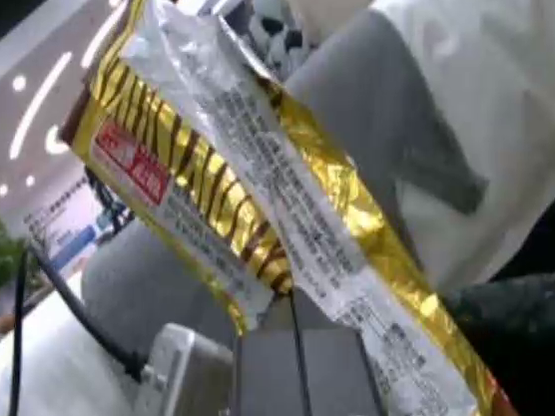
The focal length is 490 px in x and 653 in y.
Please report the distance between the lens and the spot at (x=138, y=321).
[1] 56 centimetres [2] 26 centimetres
1
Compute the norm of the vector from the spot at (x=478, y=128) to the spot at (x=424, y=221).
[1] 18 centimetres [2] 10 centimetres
2
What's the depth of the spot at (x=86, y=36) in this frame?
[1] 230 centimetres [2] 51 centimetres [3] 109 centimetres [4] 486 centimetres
4
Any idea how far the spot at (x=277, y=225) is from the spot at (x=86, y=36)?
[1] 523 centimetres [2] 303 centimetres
1
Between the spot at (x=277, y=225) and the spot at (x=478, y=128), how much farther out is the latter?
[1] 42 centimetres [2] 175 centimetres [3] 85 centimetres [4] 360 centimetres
1
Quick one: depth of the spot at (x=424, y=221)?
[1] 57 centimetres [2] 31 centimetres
1
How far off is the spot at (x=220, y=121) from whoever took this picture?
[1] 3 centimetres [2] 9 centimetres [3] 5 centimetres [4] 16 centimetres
4
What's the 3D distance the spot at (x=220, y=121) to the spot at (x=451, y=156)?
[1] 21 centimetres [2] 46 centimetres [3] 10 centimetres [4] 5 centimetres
2
